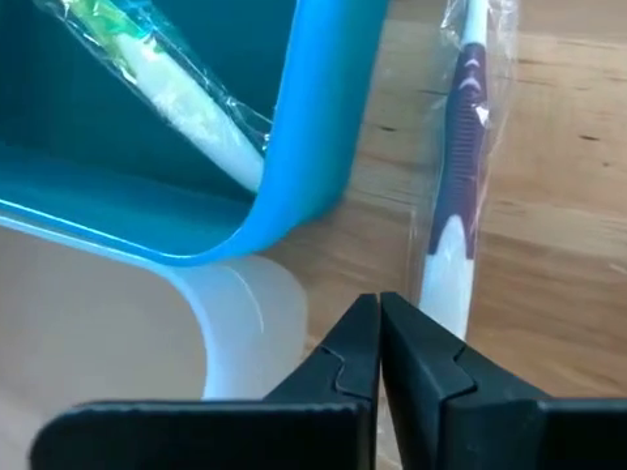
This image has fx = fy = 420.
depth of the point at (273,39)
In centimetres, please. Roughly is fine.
Its depth is about 15 cm.

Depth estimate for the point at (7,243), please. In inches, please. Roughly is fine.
It's roughly 8 in from the lens.

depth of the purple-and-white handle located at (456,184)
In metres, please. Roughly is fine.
0.12 m from the camera.

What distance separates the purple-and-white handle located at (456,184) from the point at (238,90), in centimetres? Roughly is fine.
Estimated: 8 cm.

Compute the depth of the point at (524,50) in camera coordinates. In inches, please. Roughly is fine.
Depth: 5 in.

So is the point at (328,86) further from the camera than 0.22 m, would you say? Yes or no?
No.

